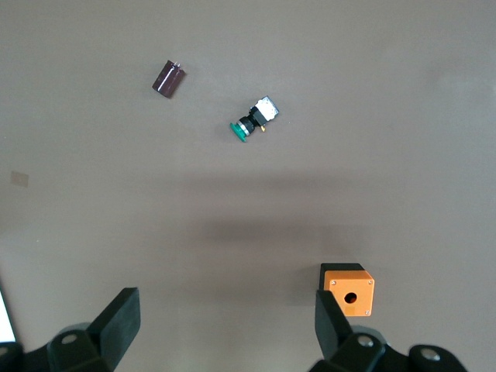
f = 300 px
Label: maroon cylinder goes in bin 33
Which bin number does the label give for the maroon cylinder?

The label says the maroon cylinder goes in bin 33.

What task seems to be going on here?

A gripper seems to be getting ready to pick up small parts scattered on a flat surface.

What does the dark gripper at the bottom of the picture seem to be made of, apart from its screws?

Black plastic or metal

Could a parallel gripper set to 5 centimeters close around the dark maroon cylinder seen at column 169, row 77? Return a boolean.

True

Distance of the dark maroon cylinder seen at column 169, row 77 from the lens (centimeters)?

47.3 centimeters.

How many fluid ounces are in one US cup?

8 fluid ounces

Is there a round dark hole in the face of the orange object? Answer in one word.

Yes

The dark maroon cylinder seen at column 169, row 77 — real length (centimeters)?

5.4 centimeters.

